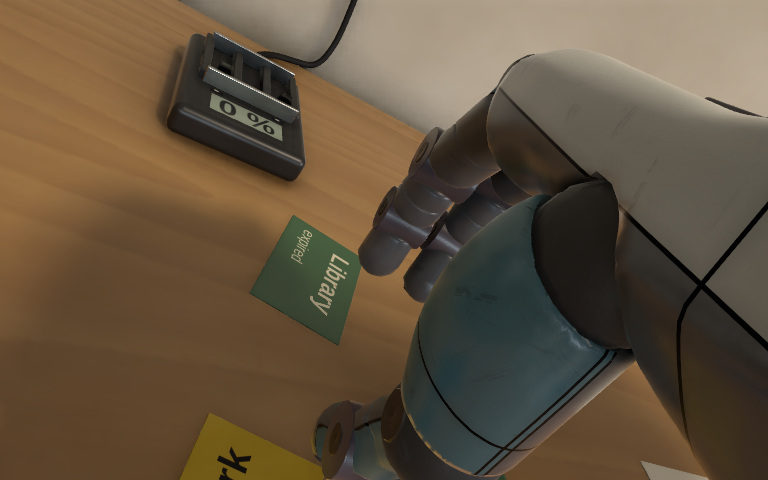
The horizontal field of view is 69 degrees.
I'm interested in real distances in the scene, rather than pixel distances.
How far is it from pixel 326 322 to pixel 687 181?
0.784 ft

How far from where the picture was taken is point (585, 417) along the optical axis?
0.390m

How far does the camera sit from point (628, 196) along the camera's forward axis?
0.089 m

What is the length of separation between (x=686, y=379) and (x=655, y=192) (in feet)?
0.090

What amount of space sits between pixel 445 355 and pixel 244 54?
14.56 inches

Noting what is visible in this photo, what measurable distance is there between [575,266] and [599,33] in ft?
1.958

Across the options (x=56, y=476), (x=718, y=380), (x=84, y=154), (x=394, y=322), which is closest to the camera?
(x=718, y=380)

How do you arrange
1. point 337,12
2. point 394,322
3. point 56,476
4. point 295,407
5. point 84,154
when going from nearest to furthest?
point 56,476 < point 295,407 < point 84,154 < point 394,322 < point 337,12

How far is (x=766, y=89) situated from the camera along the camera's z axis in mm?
689

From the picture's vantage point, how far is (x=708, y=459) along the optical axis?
7.6cm

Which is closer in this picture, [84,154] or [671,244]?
[671,244]

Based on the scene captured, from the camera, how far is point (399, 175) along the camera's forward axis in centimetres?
50.3

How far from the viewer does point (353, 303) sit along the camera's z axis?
33.0cm

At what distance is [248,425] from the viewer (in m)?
0.231

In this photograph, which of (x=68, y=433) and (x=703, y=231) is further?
(x=68, y=433)

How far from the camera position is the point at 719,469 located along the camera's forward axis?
0.243 feet

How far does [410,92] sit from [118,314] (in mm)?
450

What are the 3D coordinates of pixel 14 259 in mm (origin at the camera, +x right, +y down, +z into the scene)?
(-146, 8, 223)

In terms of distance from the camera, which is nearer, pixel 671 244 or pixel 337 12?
pixel 671 244

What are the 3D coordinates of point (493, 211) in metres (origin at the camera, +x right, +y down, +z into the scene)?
(0.043, -0.011, 0.223)

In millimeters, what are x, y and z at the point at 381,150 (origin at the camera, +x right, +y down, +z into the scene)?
(-2, -83, 520)

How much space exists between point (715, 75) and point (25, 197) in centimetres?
71.1

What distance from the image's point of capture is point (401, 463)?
124 millimetres
